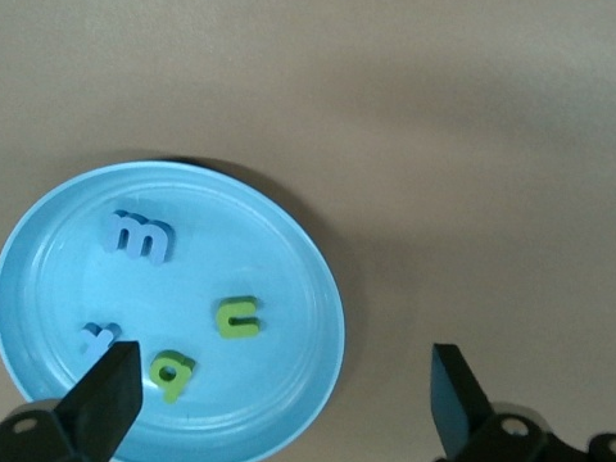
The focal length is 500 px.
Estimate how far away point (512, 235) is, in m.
0.287
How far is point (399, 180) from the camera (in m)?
0.280
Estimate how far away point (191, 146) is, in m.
0.278
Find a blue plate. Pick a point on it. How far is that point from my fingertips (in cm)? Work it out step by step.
Where the fingertips would meet: at (286, 371), depth ≈ 16.4 cm
Blue plate: at (166, 256), depth ≈ 28.5 cm
Forward = object depth − fingertip depth = 28.5 − 16.4 = 12.1 cm
Right of the fingertips ≈ -7.6 cm
Down from the fingertips ≈ -2.1 cm
Distance = √(forward² + right² + down²) = √(12.1² + (-7.6)² + (-2.1)²) = 14.4 cm
